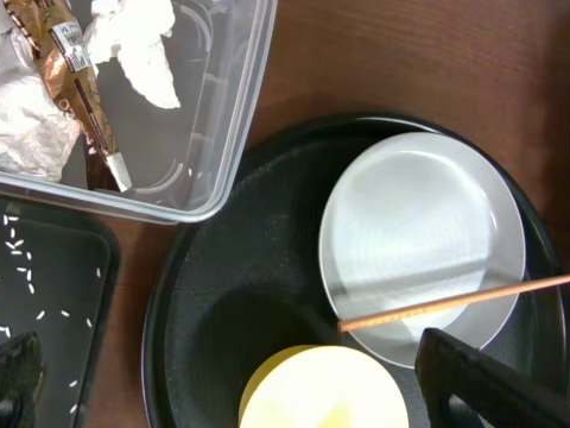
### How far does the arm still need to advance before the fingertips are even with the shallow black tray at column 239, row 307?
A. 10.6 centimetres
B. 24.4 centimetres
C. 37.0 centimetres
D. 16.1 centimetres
D.

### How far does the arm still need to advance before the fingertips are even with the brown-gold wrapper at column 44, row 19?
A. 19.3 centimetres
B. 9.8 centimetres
A.

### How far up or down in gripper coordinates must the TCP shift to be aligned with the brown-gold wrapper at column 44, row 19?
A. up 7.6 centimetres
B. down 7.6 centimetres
A.

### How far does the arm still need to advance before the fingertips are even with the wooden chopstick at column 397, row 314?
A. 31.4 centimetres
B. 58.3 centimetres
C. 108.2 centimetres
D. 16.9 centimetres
D.

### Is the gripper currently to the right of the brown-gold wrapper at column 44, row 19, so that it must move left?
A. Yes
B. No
A.

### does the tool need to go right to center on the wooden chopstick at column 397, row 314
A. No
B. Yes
B.

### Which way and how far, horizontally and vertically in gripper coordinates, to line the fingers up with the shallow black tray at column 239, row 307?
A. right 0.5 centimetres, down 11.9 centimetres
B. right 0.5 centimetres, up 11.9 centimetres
A.

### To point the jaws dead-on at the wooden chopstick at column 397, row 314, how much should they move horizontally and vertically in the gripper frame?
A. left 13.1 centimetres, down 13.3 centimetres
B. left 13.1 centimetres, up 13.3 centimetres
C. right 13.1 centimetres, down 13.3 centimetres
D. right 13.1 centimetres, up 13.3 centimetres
C.

